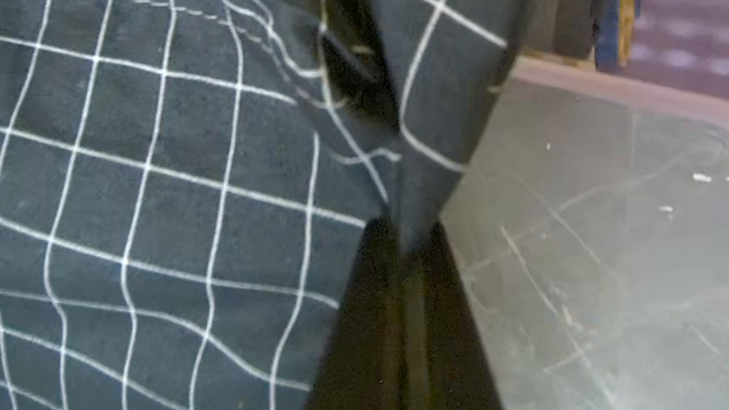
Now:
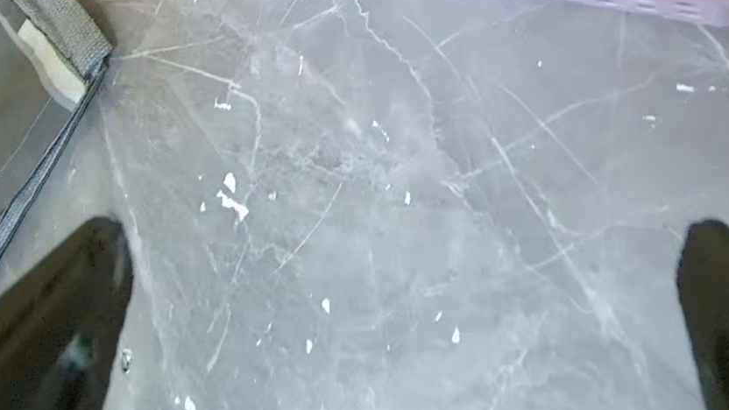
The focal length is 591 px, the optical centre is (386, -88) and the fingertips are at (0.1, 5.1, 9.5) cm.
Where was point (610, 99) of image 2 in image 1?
[624, 187]
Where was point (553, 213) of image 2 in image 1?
[568, 310]
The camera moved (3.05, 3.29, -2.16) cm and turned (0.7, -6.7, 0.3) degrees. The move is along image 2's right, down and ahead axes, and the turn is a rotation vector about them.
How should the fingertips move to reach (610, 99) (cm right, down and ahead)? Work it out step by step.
Match in image 1: (624, 187)
Lens distortion: small
Without the rotation = (624, 187) rotated by (-0.7, 6.7, -0.3) degrees = (712, 210)
Shift in y = 210 - 99 = 111 px
Pixels from centre = 210 - (-88) = 298 px
Depth = (focal length * move down - pixels from centre * move ahead) / shift = (591 * 3.29 - 298 * (-2.16)) / 111 = (1944.39 - (-643.68)) / 111 = 2588.07 / 111 = 23.3 cm
Right of the camera ≈ 8.8 cm
Down from the camera ≈ 6.8 cm
Offset = (right, down, depth) - fingertips = (8.8, 6.8, 23.3) - (0.1, 5.1, 9.5) = (8.7, 1.7, 13.8) cm
Would closing now pinch that exact spot? no
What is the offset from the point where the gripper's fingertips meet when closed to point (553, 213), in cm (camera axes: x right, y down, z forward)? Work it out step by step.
Match in image 1: (568, 310)
Lens distortion: small
Without the rotation = (568, 310) rotated by (-0.7, 6.7, -0.3) degrees = (651, 338)
Shift in y = 338 - 213 = 125 px
Pixels from centre = 338 - (-88) = 426 px
Depth = (focal length * move down - pixels from centre * move ahead) / shift = (591 * 3.29 - 426 * (-2.16)) / 125 = (1944.39 - (-920.16)) / 125 = 2864.55 / 125 = 22.9 cm
Right of the camera ≈ 6.5 cm
Down from the camera ≈ 10.9 cm
Offset = (right, down, depth) - fingertips = (6.5, 10.9, 22.9) - (0.1, 5.1, 9.5) = (6.4, 5.8, 13.4) cm
Would closing now pinch that exact spot? no
